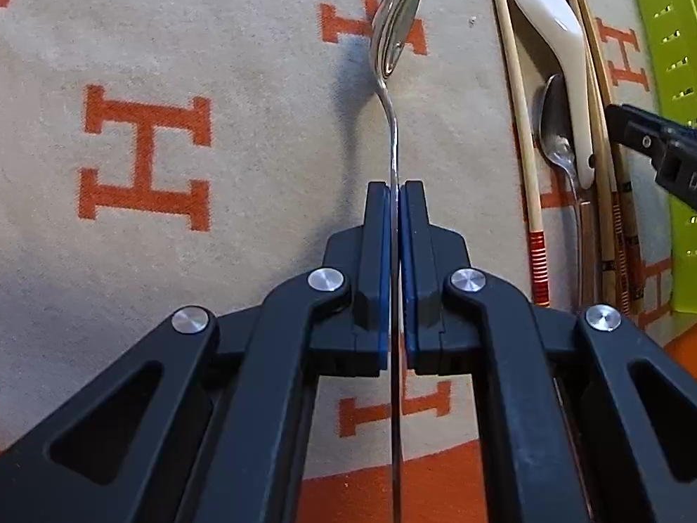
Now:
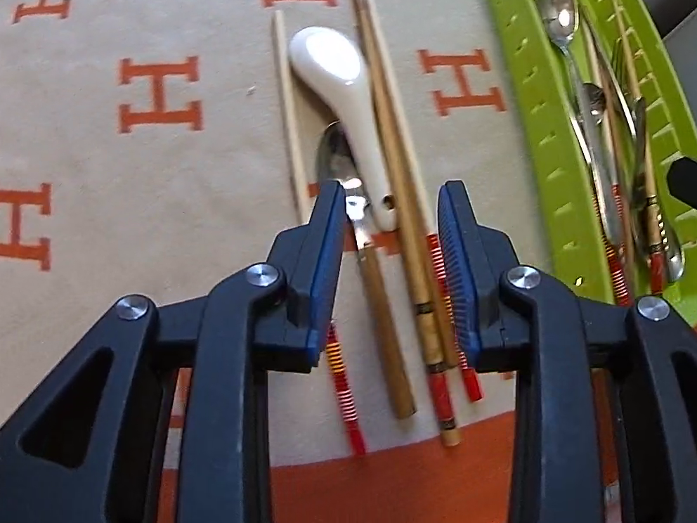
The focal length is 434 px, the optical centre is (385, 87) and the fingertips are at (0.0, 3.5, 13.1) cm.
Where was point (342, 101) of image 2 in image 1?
[568, 54]
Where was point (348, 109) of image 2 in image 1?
[572, 63]
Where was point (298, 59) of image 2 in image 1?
out of view
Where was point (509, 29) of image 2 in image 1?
[658, 18]
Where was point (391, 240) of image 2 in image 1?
[589, 197]
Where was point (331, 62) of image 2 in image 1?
[559, 10]
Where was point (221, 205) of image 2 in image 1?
[454, 148]
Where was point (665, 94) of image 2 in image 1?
out of view
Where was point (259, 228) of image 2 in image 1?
[493, 178]
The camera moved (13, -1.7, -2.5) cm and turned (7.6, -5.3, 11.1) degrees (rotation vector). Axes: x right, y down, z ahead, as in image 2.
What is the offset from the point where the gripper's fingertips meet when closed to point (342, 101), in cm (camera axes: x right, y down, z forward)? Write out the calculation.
In image 1: (568, 54)
Lens distortion: small
Without the rotation = (568, 54) rotated by (-7.6, 5.3, -11.1) degrees = (611, 71)
Disparity in x = 611 - 342 = 269 px
Pixels from centre = 611 - 385 = 226 px
Depth = (focal length * move right - pixels from centre * move ahead) / disparity = (434 * 13 - 226 * (-2.5)) / 269 = (5642 - (-565)) / 269 = 6207 / 269 = 23.1 cm
Right of the camera = (x - centre x) * depth / focal length = (342 - 385) * 23.1 / 434 = -2.3 cm
Down from the camera = (y - centre y) * depth / focal length = (101 - 87) * 23.1 / 434 = 0.7 cm
Offset = (right, down, depth) - fingertips = (-2.3, 0.7, 23.1) - (0.0, 3.5, 13.1) = (-2.3, -2.8, 10.0) cm
Between the fingers? no
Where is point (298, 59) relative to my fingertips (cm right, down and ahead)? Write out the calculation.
In image 1: out of view, so can't triangulate
Estimated depth ~ 23.2 cm
Right of the camera = (x - centre x) * depth / focal length = (298 - 385) * 23.2 / 434 = -4.7 cm
Down from the camera = (y - centre y) * depth / focal length = (59 - 87) * 23.2 / 434 = -1.5 cm
Offset = (right, down, depth) - fingertips = (-4.7, -1.5, 23.2) - (0.0, 3.5, 13.1) = (-4.7, -5.0, 10.1) cm
Between the fingers? no
